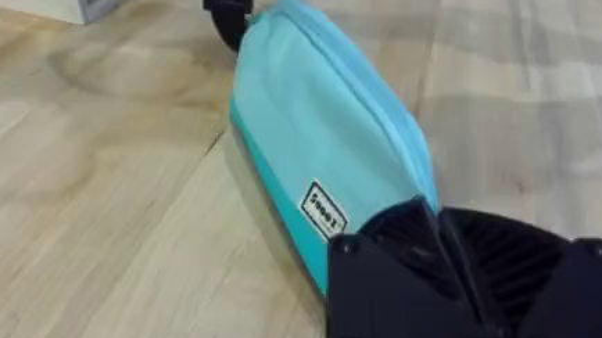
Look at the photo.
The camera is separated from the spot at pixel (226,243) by 295 mm.
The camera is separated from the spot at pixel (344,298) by 120 mm.
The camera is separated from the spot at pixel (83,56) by 478 mm.
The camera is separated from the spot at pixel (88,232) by 296 mm.
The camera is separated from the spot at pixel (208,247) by 291 mm.
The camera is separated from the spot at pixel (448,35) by 587 mm.
